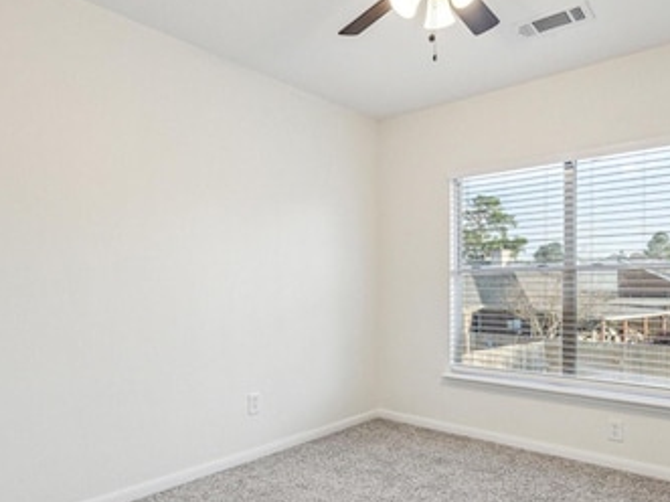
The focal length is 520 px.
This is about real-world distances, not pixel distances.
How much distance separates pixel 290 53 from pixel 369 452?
8.66 feet

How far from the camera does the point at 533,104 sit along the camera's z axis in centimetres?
368

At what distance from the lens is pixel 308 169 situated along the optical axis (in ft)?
12.9

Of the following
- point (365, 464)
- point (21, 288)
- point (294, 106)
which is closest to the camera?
point (21, 288)

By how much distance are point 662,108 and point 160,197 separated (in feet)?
9.77

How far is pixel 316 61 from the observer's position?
3409 millimetres

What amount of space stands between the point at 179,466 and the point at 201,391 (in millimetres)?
442

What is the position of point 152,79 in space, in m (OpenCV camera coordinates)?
(-1.01, -0.93, 2.98)

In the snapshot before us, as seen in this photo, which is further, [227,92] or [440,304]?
[440,304]

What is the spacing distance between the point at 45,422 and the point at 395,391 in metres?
2.68

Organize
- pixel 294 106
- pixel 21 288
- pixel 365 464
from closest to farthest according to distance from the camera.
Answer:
pixel 21 288, pixel 365 464, pixel 294 106

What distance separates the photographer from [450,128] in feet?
13.5

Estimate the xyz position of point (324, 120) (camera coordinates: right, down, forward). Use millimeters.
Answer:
(-74, -979, 4088)

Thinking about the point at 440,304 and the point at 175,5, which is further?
the point at 440,304

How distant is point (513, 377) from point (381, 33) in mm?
2457

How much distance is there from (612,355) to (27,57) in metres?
3.67

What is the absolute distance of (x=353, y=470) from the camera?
123 inches

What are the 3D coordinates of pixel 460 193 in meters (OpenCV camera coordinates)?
(0.99, -0.43, 4.12)

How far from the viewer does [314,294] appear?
390 centimetres

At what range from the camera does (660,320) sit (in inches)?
123

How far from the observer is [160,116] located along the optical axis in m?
3.02

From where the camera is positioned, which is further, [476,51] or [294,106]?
[294,106]

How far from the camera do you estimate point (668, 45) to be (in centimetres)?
313
